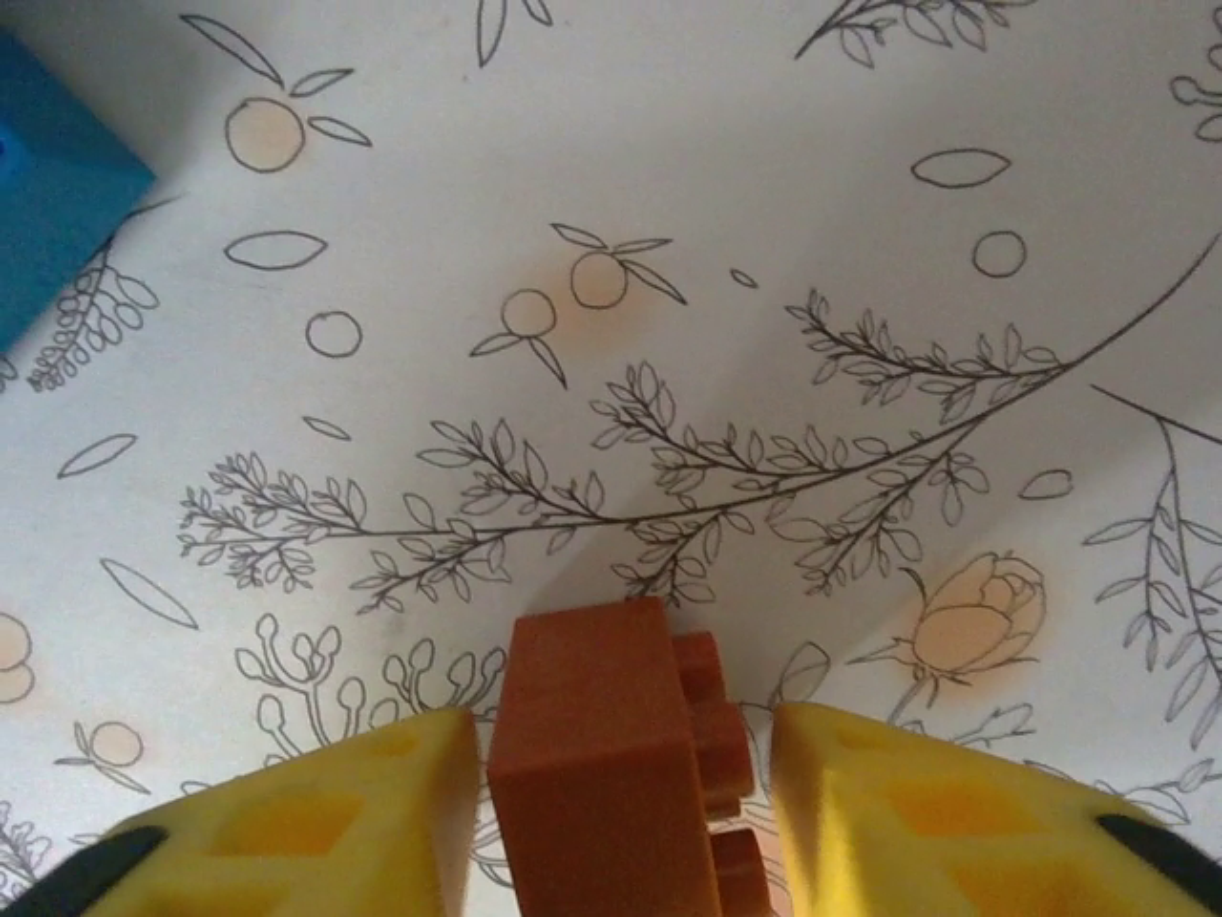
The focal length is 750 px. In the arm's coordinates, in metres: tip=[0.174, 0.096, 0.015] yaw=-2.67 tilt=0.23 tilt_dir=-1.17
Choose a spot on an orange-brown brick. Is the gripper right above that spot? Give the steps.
Orange-brown brick: at (617, 755)
Going straight down, the gripper lands at: (626, 742)
Gap right in the image ~ -0.001 m
Gap up in the image ~ 0.013 m
Image right, in the arm's axes = (cos(yaw), sin(yaw)) = (cos(-2.67), sin(-2.67)) = (-0.891, -0.454)
Image up, in the arm's axes = (-sin(yaw), cos(yaw)) = (0.454, -0.891)
Move = gap right * image right + gap up * image up = -0.001 * (-0.891, -0.454) + 0.013 * (0.454, -0.891) = (0.007, -0.011) m
New position = tip + move = (0.174, 0.096) + (0.007, -0.011) = (0.181, 0.085) m
Distance to move = sqrt(0.007**2 + (-0.011)**2) = 0.013 m
Lined up (within 0.02 m)? 0.013 < 0.02, so yes
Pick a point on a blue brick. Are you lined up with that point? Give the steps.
Blue brick: at (69, 180)
Going straight down, the gripper lands at: (626, 742)
Gap right in the image ~ -0.054 m
Gap up in the image ~ 0.067 m
Image right, in the arm's axes = (cos(yaw), sin(yaw)) = (cos(-2.67), sin(-2.67)) = (-0.891, -0.454)
Image up, in the arm's axes = (-sin(yaw), cos(yaw)) = (0.454, -0.891)
Move = gap right * image right + gap up * image up = -0.054 * (-0.891, -0.454) + 0.067 * (0.454, -0.891) = (0.079, -0.035) m
New position = tip + move = (0.174, 0.096) + (0.079, -0.035) = (0.253, 0.061) m
Distance to move = sqrt(0.079**2 + (-0.035)**2) = 0.086 m
Lined up (within 0.02 m)? 0.086 >= 0.02, so no
